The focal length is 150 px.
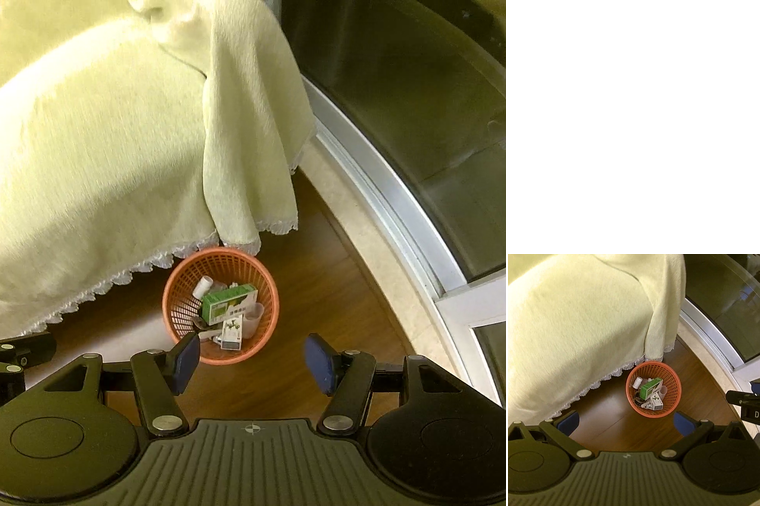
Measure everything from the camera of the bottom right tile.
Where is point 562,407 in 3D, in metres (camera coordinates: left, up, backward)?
(0.286, -0.111, -0.523)

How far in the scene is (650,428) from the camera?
2.100ft

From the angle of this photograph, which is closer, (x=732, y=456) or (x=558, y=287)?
(x=732, y=456)

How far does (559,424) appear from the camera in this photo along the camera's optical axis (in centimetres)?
9.6

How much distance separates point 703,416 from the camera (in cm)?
68.0

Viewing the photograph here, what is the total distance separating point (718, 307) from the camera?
0.639 m

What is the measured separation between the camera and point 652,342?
18.41 inches

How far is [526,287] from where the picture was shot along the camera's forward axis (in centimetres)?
33.8

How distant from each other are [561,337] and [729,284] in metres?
0.815

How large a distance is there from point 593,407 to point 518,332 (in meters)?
0.460

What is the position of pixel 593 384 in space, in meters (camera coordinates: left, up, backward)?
(0.157, -0.018, -0.545)

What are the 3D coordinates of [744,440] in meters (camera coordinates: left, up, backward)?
(-0.070, -0.037, -0.065)

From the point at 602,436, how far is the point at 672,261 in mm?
695

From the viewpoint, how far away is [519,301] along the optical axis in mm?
319

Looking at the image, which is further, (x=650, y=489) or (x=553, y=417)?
(x=553, y=417)

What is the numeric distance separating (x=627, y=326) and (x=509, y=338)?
0.348m

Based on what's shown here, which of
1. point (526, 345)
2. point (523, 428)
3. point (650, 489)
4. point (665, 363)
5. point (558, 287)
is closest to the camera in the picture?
point (650, 489)

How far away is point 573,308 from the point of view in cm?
31.8

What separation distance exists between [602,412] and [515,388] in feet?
1.387

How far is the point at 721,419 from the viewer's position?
0.682 meters

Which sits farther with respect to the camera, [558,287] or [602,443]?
[602,443]

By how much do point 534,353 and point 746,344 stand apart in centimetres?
93.0

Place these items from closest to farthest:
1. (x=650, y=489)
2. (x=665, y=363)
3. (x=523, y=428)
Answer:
(x=650, y=489), (x=523, y=428), (x=665, y=363)
